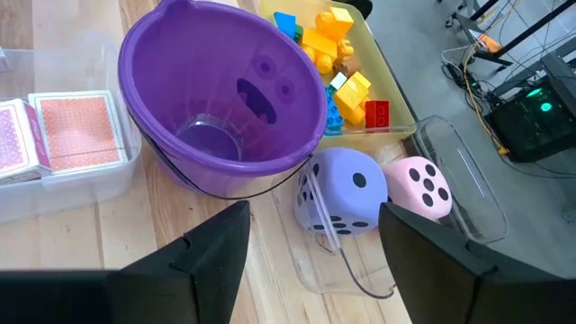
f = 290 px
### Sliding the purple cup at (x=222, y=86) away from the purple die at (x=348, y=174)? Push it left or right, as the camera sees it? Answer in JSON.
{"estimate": "left"}

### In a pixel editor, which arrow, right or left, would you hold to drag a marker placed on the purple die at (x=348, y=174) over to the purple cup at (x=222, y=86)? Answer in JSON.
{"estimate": "left"}

